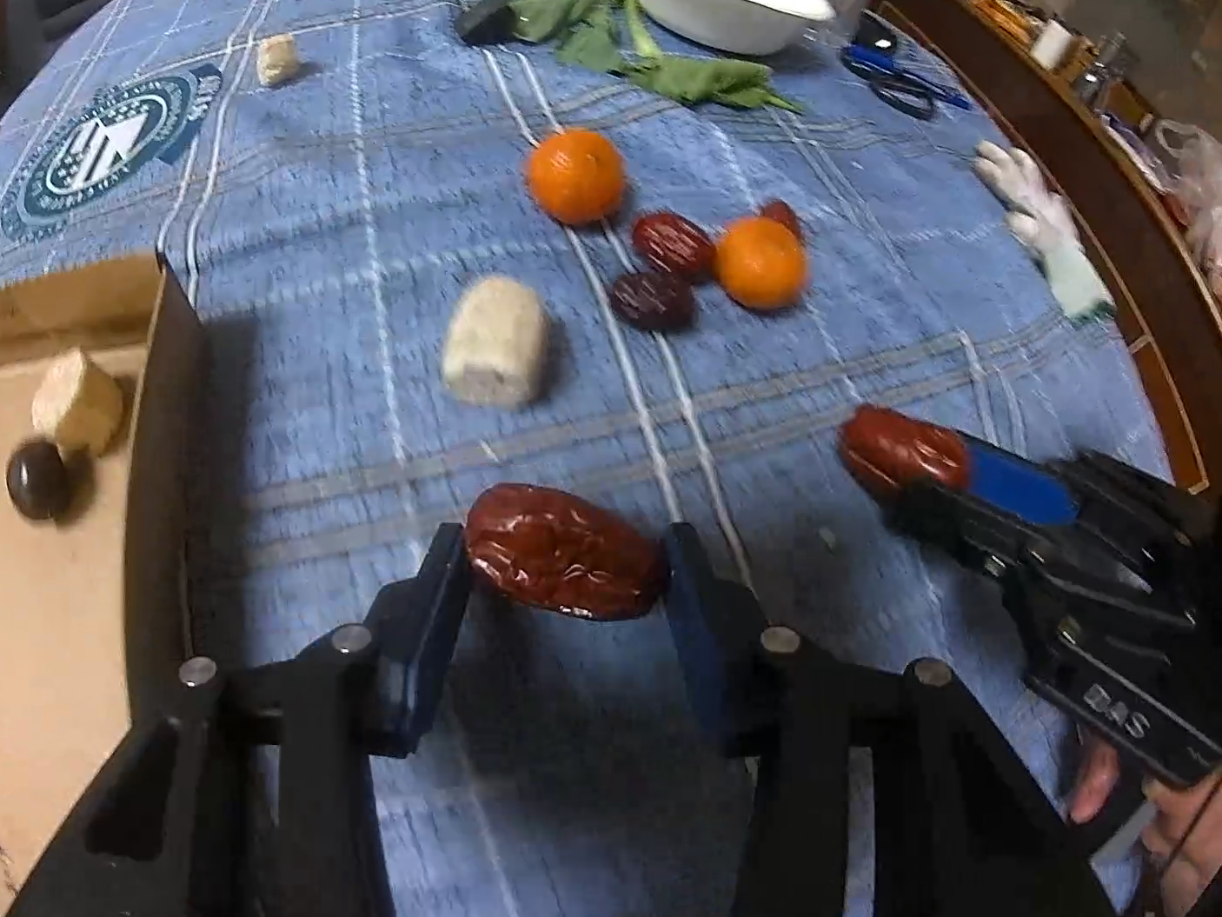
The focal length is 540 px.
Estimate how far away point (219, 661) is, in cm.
10.5
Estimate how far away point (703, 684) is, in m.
0.073
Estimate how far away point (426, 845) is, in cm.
9.3
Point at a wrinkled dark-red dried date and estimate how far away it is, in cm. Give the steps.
Pixel: (561, 562)
Opposite edges: (549, 610), (579, 497)
Apparent size = sqrt((579 - 549)**2 + (610 - 497)**2) = 117 px
Physical size ~ 2.4 cm
Depth = focal length * physical size / apparent size = 540 * 2.4 / 117 = 11.1 cm
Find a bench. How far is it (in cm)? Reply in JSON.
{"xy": [363, 216], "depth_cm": 17.2}
